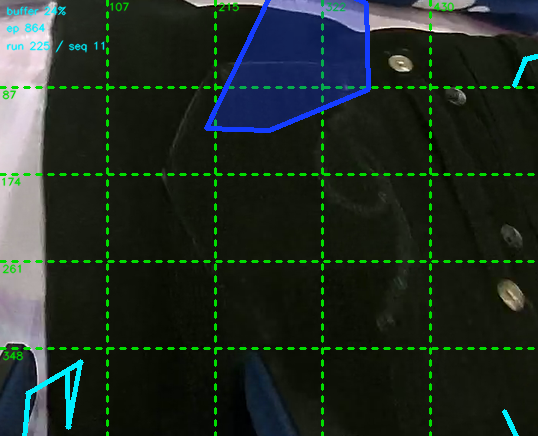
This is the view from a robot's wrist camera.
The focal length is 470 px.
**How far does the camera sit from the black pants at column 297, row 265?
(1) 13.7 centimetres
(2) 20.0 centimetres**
1

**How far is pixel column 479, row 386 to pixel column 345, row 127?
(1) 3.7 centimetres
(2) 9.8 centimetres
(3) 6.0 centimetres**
2

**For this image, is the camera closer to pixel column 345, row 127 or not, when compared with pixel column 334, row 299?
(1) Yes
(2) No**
2

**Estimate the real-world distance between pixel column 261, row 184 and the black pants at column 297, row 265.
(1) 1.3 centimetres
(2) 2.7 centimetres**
2

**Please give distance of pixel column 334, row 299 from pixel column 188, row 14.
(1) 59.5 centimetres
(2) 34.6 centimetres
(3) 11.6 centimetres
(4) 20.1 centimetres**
3

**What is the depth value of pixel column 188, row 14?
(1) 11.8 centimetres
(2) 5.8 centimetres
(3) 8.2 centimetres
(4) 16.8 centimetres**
4

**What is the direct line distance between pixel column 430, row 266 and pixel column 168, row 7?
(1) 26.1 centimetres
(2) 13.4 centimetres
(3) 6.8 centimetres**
2

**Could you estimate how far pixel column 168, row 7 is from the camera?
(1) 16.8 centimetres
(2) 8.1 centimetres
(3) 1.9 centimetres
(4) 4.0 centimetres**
1

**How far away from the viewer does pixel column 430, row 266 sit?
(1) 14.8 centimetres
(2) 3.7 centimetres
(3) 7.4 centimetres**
1

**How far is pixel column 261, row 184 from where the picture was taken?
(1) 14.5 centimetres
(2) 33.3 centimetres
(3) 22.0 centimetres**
1

